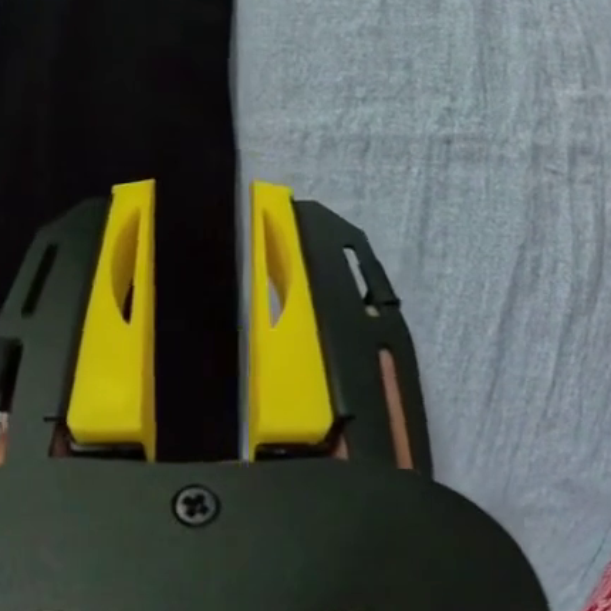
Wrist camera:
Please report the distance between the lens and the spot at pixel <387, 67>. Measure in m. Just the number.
0.149
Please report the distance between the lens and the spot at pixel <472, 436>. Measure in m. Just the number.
0.168
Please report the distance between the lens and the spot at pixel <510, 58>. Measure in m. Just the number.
0.142
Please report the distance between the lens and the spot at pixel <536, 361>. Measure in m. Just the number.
0.160
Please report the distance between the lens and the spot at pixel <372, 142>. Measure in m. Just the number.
0.157
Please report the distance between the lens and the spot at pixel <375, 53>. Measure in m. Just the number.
0.149
